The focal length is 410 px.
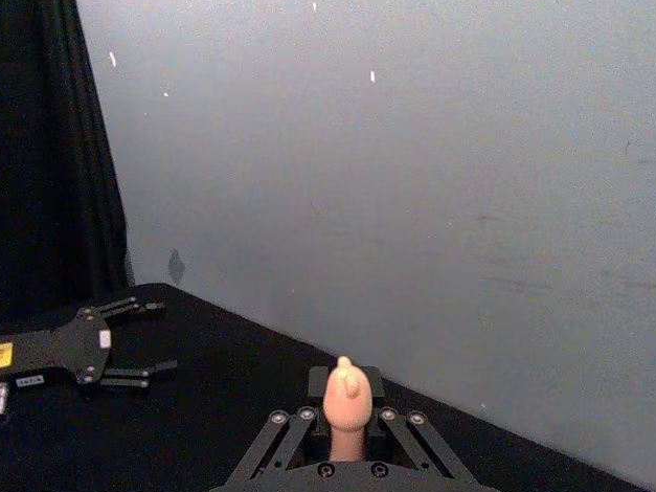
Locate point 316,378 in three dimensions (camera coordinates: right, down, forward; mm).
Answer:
(-4, 48, 147)

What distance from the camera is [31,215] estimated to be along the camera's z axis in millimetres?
833

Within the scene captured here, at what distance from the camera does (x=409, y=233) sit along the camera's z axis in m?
0.459

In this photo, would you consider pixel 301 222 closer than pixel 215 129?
Yes

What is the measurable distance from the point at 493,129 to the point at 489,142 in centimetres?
1.2

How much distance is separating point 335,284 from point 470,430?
0.234 m

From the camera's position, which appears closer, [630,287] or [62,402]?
[630,287]

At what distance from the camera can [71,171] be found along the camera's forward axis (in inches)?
34.11

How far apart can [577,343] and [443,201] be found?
0.180m

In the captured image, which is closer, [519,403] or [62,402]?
[519,403]

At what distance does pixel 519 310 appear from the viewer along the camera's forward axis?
398 millimetres

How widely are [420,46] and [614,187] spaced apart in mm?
216

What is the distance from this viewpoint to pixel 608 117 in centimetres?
31.8

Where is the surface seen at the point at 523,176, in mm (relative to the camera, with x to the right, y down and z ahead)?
(175, -62, 368)

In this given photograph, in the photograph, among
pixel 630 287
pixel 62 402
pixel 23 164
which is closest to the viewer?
pixel 630 287

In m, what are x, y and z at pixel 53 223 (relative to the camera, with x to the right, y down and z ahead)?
(-0.584, -0.048, 0.866)

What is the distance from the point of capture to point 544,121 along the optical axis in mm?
347

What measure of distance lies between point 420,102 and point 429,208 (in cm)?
10.9

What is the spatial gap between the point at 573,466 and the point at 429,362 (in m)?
0.164

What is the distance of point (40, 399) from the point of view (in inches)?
19.93

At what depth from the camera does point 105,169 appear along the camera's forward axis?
35.11 inches

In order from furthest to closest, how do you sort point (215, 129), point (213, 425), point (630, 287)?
point (215, 129) > point (213, 425) > point (630, 287)

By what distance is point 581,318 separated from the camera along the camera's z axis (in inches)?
14.33
